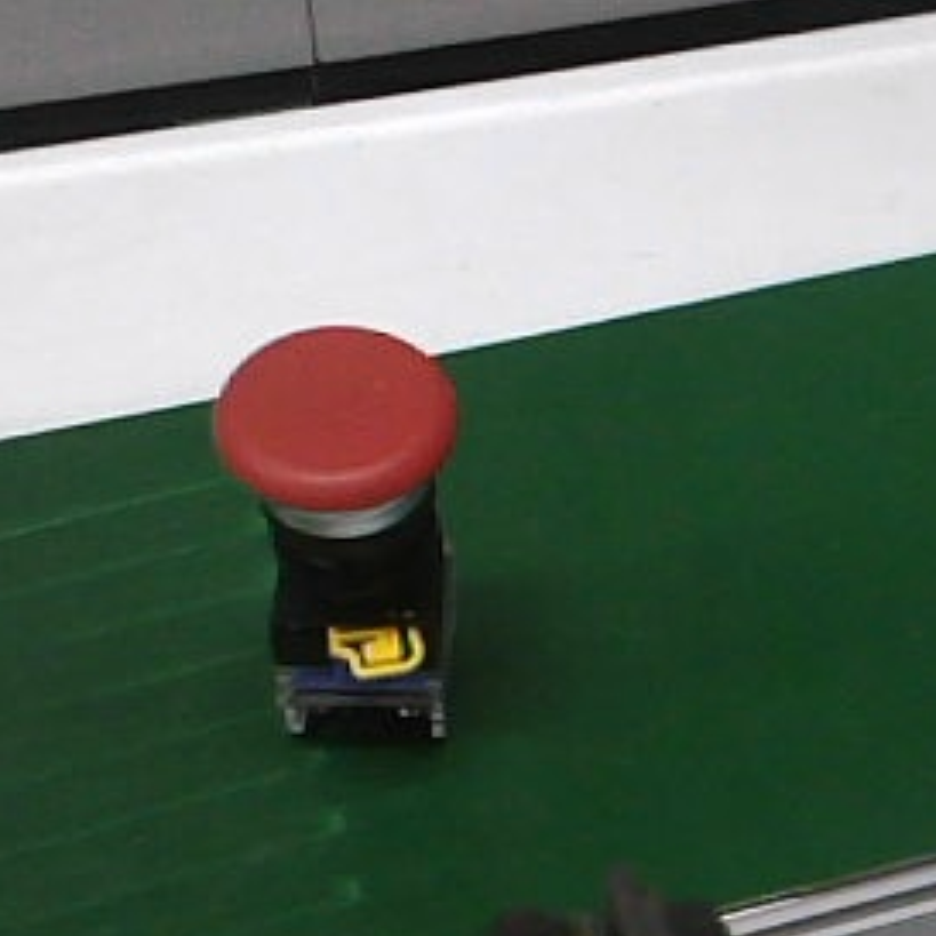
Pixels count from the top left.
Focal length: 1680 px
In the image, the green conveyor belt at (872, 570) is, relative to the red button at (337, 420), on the right.
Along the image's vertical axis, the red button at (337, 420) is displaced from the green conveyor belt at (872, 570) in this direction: up.
